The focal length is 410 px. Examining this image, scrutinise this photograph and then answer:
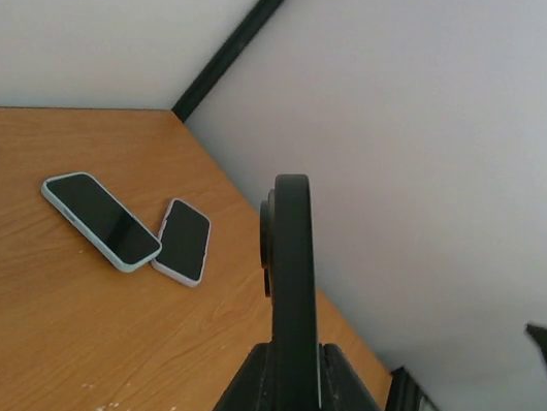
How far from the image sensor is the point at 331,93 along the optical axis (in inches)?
30.40

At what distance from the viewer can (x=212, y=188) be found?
767mm

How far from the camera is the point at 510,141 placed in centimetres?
66.6

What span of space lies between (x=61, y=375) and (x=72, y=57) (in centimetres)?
41.5

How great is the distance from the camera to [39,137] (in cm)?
54.7

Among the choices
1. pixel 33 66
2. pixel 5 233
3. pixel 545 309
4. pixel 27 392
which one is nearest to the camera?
pixel 27 392

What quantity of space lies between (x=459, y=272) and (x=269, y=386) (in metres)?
0.76

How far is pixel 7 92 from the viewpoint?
53.6 cm

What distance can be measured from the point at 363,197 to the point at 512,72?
1.065 ft

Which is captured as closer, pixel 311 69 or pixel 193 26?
pixel 193 26

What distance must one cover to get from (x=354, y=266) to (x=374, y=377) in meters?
0.21

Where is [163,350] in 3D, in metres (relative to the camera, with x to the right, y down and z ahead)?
(-0.127, 0.168, 0.464)

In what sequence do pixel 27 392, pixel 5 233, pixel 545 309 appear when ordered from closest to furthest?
pixel 27 392
pixel 5 233
pixel 545 309

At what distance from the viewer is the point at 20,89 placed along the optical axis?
54.7cm

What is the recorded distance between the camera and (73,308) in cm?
42.4

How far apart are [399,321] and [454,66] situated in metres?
0.49

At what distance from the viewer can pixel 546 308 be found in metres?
0.69

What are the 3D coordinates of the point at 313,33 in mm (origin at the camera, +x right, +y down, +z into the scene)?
(75, -322, 765)

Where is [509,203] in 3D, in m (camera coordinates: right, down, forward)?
(0.411, -0.003, 0.685)

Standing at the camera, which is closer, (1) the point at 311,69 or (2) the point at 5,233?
(2) the point at 5,233

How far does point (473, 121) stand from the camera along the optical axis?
68.3 centimetres

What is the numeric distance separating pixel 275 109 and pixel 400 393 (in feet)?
1.99

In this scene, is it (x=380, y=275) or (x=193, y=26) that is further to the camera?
(x=380, y=275)
